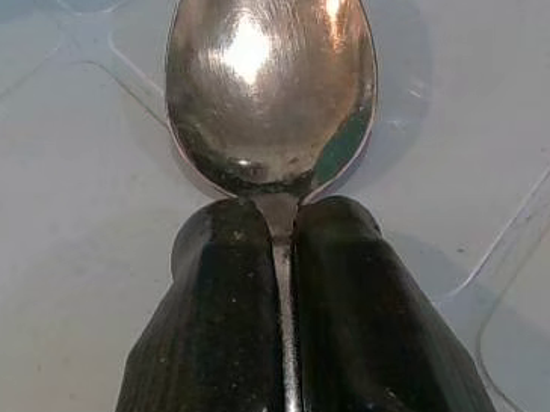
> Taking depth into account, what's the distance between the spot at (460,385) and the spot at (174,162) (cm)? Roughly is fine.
7 cm
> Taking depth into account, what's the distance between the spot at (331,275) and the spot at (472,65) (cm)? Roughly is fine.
7 cm
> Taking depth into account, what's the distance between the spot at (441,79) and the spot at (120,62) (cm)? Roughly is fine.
7 cm
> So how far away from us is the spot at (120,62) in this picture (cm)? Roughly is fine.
14 cm
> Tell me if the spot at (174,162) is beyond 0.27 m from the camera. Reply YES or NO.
NO
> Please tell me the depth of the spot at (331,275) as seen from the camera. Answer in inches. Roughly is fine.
3 in
